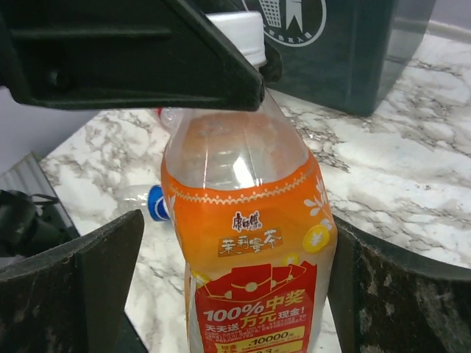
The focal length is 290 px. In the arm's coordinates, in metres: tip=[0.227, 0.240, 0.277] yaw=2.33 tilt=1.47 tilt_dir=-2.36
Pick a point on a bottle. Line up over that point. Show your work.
Bottle: at (243, 184)
Spot straight below the gripper: (226, 216)
Error right in the picture ≈ 0.021 m
Error up in the picture ≈ -0.016 m (as if seen from straight overhead; perspective puts the point's pixel above the landing spot)
Picture right, in the arm's axes = (cos(yaw), sin(yaw)) = (cos(2.33), sin(2.33)) = (-0.688, 0.725)
Picture up, in the arm's axes = (-sin(yaw), cos(yaw)) = (-0.725, -0.688)
Move = error right × picture right + error up × picture up = 0.021 × (-0.688, 0.725) + (-0.016) × (-0.725, -0.688) = (-0.003, 0.026) m
New position = tip + move = (0.227, 0.240) + (-0.003, 0.026) = (0.224, 0.266) m
Length of the move = √((-0.003)² + 0.026²) = 0.026 m
Already lined up (within 0.02 m)? 0.026 ≥ 0.02, so no
